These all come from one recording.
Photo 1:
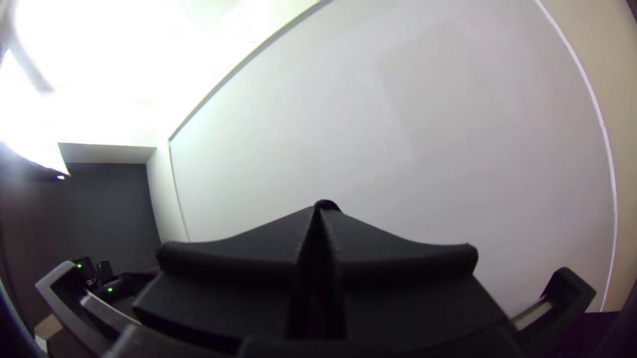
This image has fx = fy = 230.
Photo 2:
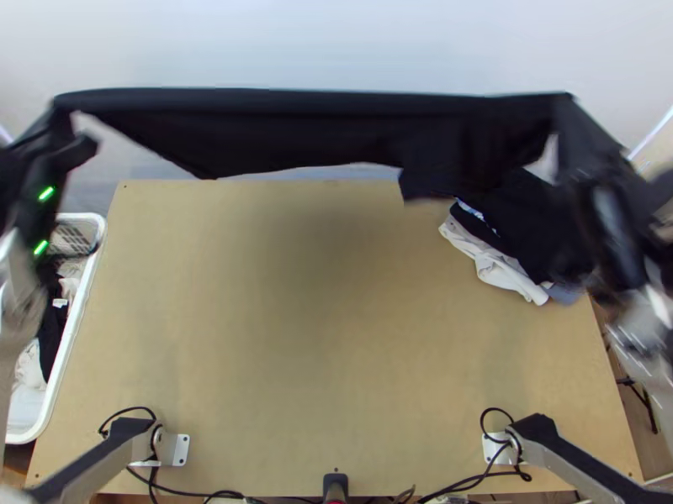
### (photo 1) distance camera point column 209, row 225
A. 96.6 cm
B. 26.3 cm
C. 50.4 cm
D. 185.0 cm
A

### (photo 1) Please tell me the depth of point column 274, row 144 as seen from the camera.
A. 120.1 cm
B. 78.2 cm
B

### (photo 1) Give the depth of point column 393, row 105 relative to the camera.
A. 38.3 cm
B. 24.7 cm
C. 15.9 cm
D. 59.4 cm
D

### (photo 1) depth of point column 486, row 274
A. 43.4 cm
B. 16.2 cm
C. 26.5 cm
A

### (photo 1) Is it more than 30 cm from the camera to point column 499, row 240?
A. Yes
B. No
A

